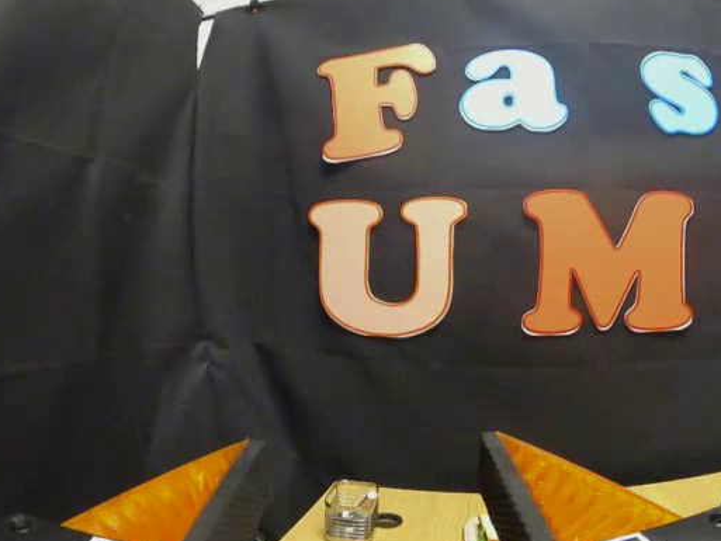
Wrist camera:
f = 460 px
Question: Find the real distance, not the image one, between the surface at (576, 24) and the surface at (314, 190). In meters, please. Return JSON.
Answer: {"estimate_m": 0.708}

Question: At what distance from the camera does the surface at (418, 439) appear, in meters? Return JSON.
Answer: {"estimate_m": 0.825}

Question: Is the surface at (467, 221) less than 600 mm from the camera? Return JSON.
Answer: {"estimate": false}

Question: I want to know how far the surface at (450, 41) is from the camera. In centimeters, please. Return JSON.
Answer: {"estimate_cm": 81.8}

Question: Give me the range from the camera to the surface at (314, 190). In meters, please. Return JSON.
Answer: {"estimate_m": 0.880}

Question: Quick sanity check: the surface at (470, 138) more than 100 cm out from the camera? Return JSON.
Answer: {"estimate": false}

